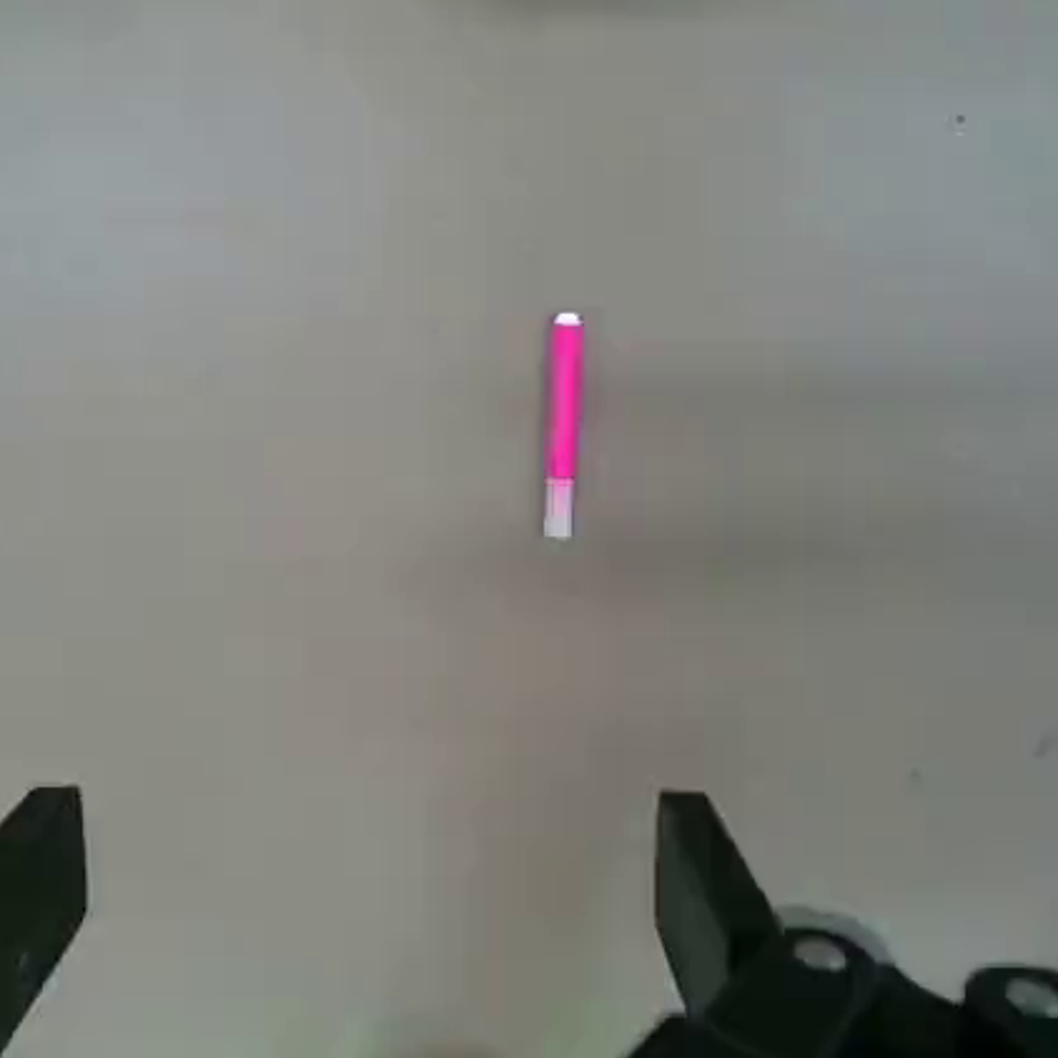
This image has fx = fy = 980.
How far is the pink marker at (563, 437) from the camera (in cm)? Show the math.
Real size ≈ 13.1 cm
Endpoints: (560, 538), (568, 315)
Size in the image = √((568 − 560)² + (538 − 315)²) = 223 px
Distance = focal length × real size ÷ size in the image = 980 × 13.1 ÷ 223 = 57.6 cm
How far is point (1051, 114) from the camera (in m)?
0.55
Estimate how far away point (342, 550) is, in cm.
59.7
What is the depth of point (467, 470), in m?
0.59
